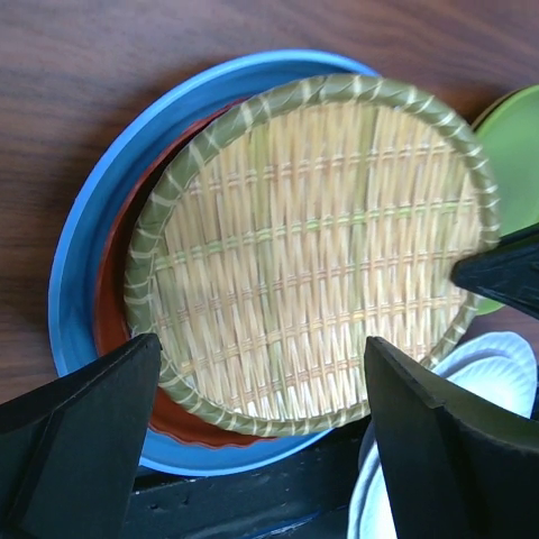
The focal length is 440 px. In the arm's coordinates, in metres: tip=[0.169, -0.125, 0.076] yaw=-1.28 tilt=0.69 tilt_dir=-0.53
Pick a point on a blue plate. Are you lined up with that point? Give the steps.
Blue plate: pixel (249, 75)
Spot straight below the gripper: (209, 296)
Offset right in the picture ≈ 0.018 m
Offset up in the picture ≈ 0.084 m
Picture right, in the arm's axes = (cos(yaw), sin(yaw)) = (cos(-1.28), sin(-1.28)) = (0.287, -0.958)
Picture up, in the arm's axes = (-sin(yaw), cos(yaw)) = (0.958, 0.287)
Move = offset right × picture right + offset up × picture up = 0.018 × (0.287, -0.958) + 0.084 × (0.958, 0.287) = (0.086, 0.007) m
Goal = tip + move = (0.169, -0.125) + (0.086, 0.007) = (0.255, -0.118) m
Length of the move = √(0.086² + 0.007²) = 0.086 m
Lined up (within 0.02 m)? 0.086 ≥ 0.02, so no
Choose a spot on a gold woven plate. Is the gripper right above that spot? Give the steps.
Gold woven plate: pixel (304, 230)
Spot straight below the gripper: (209, 296)
Offset right in the picture ≈ 0.044 m
Offset up in the picture ≈ 0.022 m
Picture right, in the arm's axes = (cos(yaw), sin(yaw)) = (cos(-1.28), sin(-1.28)) = (0.287, -0.958)
Picture up, in the arm's axes = (-sin(yaw), cos(yaw)) = (0.958, 0.287)
Move = offset right × picture right + offset up × picture up = 0.044 × (0.287, -0.958) + 0.022 × (0.958, 0.287) = (0.034, -0.036) m
Goal = tip + move = (0.169, -0.125) + (0.034, -0.036) = (0.203, -0.161) m
Length of the move = √(0.034² + (-0.036)²) = 0.050 m
Lined up (within 0.02 m)? 0.050 ≥ 0.02, so no
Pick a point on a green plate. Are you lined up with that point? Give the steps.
Green plate: pixel (533, 134)
Spot straight below the gripper: (209, 296)
Offset right in the picture ≈ 0.237 m
Offset up in the picture ≈ 0.055 m
Picture right, in the arm's axes = (cos(yaw), sin(yaw)) = (cos(-1.28), sin(-1.28)) = (0.287, -0.958)
Picture up, in the arm's axes = (-sin(yaw), cos(yaw)) = (0.958, 0.287)
Move = offset right × picture right + offset up × picture up = 0.237 × (0.287, -0.958) + 0.055 × (0.958, 0.287) = (0.121, -0.211) m
Goal = tip + move = (0.169, -0.125) + (0.121, -0.211) = (0.290, -0.336) m
Length of the move = √(0.121² + (-0.211)²) = 0.243 m
Lined up (within 0.02 m)? 0.243 ≥ 0.02, so no
